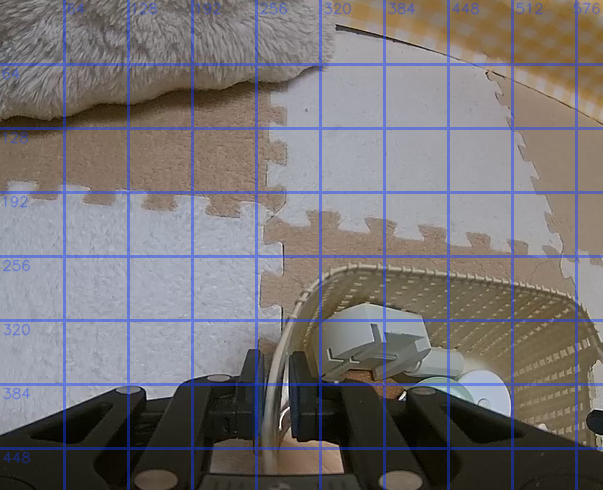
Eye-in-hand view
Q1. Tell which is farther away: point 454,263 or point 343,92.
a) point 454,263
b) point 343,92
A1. b

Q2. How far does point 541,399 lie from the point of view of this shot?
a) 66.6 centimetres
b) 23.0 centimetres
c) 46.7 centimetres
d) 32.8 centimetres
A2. b

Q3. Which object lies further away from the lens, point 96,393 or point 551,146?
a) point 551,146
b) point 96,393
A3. a

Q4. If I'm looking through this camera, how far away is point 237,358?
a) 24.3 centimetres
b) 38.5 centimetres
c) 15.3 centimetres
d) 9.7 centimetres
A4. a

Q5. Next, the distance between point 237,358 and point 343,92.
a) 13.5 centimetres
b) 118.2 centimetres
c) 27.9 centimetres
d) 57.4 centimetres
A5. c

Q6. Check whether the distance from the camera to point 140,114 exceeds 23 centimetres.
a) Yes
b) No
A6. a

